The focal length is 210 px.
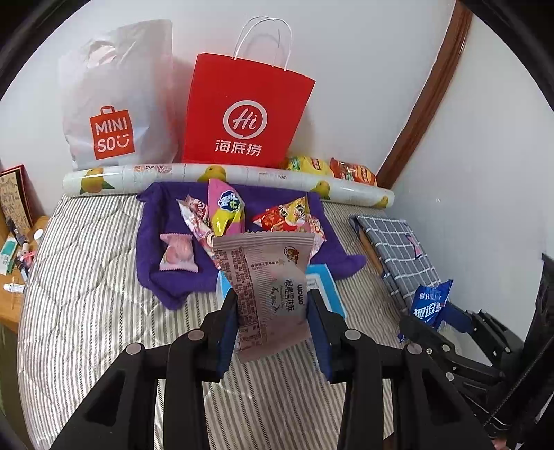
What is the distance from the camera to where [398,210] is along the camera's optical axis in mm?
702

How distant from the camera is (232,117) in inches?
13.59

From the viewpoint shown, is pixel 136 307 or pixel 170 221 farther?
pixel 170 221

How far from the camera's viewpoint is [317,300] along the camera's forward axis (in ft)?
0.34

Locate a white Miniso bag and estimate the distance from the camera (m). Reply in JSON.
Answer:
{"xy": [114, 104], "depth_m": 0.221}

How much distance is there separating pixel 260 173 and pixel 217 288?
252 mm

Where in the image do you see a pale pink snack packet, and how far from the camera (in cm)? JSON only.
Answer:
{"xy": [267, 287], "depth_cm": 10.4}

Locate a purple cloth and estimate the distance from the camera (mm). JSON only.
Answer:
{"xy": [155, 273], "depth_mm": 234}

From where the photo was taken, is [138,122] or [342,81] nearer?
[138,122]

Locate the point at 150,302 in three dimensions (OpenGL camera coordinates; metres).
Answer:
(-0.166, -0.083, -0.245)

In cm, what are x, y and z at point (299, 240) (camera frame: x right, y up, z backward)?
(1.4, 0.0, -11.2)

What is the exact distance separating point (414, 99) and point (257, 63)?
1.938 feet

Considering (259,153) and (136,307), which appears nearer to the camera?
(136,307)

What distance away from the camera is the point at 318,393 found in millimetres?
229

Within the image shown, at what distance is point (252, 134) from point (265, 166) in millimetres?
87

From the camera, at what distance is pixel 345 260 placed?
1.183 feet

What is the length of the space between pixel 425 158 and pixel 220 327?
0.80m

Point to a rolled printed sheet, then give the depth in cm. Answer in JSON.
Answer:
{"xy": [277, 176], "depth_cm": 42.9}

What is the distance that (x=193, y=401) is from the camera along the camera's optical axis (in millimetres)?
44

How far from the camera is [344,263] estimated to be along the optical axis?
35.5 cm

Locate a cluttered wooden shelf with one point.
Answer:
(13, 242)

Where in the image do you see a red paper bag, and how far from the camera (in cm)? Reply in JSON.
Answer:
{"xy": [242, 114], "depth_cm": 34.5}

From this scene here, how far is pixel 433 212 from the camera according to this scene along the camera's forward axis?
1.851ft
